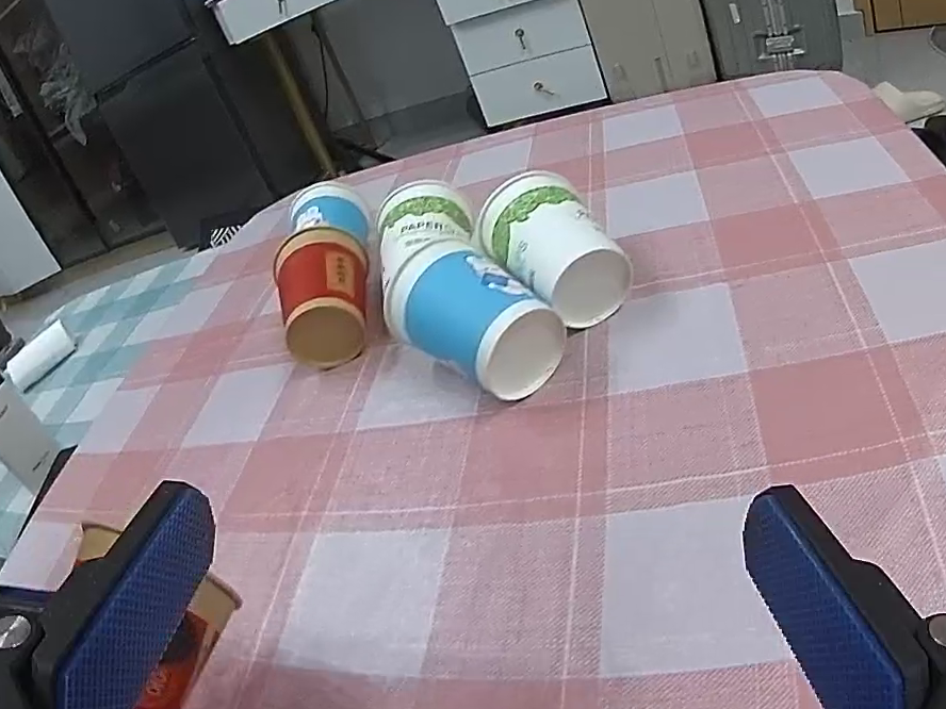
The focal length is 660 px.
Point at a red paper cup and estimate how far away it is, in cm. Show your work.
Pixel: (321, 262)
Edge pixels: (279, 297), (365, 297)
Size in pixels = 365 - 279 = 86 px
Physical size ≈ 6.0 cm
Distance = focal length * physical size / size in pixels = 660 * 6.0 / 86 = 46.0 cm
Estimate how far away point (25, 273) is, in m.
2.56
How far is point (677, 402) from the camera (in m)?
0.31
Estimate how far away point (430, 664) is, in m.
0.24
